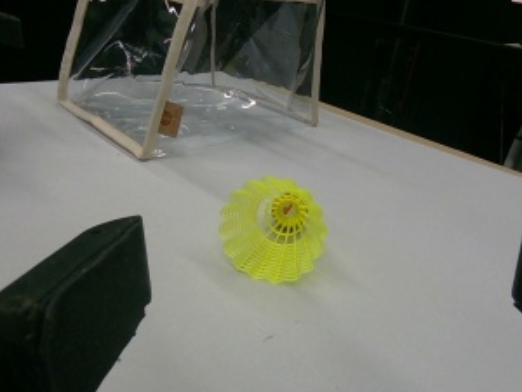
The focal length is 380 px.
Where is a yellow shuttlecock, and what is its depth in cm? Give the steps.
Position in the image: (272, 227)
Edges: (261, 278), (283, 179)
Size in the image = √((283 - 261)² + (278 - 179)²) = 101 px
Real size ≈ 6.3 cm
Depth = focal length × real size / size in the image = 380 × 6.3 / 101 = 23.7 cm
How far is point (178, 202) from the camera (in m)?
0.30
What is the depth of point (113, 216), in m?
0.27
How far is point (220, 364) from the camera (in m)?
0.18
